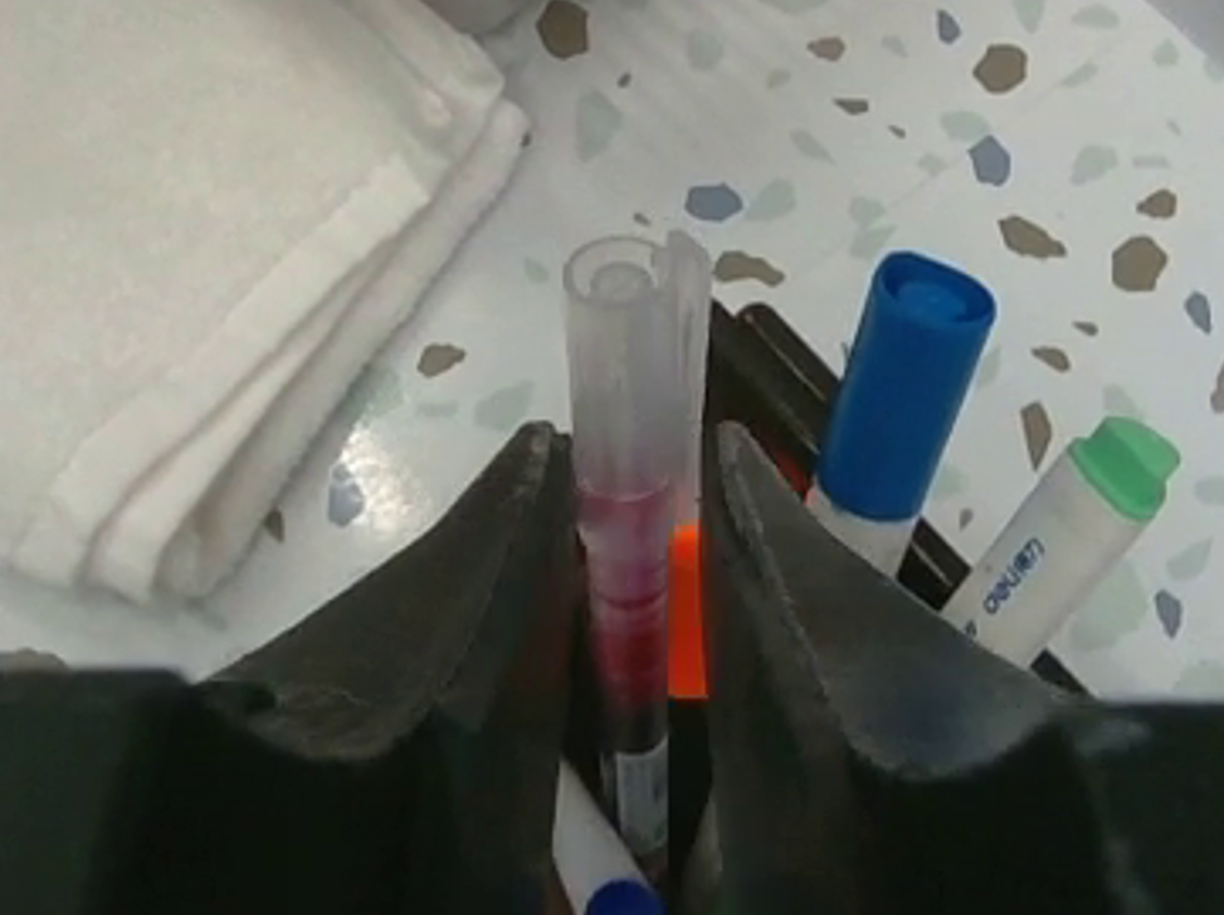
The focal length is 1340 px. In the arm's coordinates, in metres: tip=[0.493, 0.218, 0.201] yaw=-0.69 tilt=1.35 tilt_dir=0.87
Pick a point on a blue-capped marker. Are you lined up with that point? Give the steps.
Blue-capped marker: pixel (927, 316)
Spot straight below the gripper: (596, 727)
Error right in the picture ≈ 0.035 m
Error up in the picture ≈ 0.017 m
Picture right, in the arm's axes = (cos(yaw), sin(yaw)) = (cos(-0.69), sin(-0.69)) = (0.771, -0.637)
Picture up, in the arm's axes = (-sin(yaw), cos(yaw)) = (0.637, 0.771)
Move = error right * picture right + error up * picture up = 0.035 * (0.771, -0.637) + 0.017 * (0.637, 0.771) = (0.038, -0.009) m
Goal = tip + move = (0.493, 0.218) + (0.038, -0.009) = (0.531, 0.209) m
Length of the move = sqrt(0.038^2 + (-0.009)^2) = 0.039 m
Lined up (within 0.02 m)? 0.039 >= 0.02, so no
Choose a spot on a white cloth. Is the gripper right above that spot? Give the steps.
White cloth: pixel (52, 221)
Spot straight below the gripper: (596, 727)
Error right in the picture ≈ -0.134 m
Error up in the picture ≈ 0.111 m
Picture right, in the arm's axes = (cos(yaw), sin(yaw)) = (cos(-0.69), sin(-0.69)) = (0.771, -0.637)
Picture up, in the arm's axes = (-sin(yaw), cos(yaw)) = (0.637, 0.771)
Move = error right * picture right + error up * picture up = -0.134 * (0.771, -0.637) + 0.111 * (0.637, 0.771) = (-0.033, 0.171) m
Goal = tip + move = (0.493, 0.218) + (-0.033, 0.171) = (0.460, 0.389) m
Length of the move = sqrt((-0.033)^2 + 0.171^2) = 0.174 m
Lined up (within 0.02 m)? 0.174 >= 0.02, so no
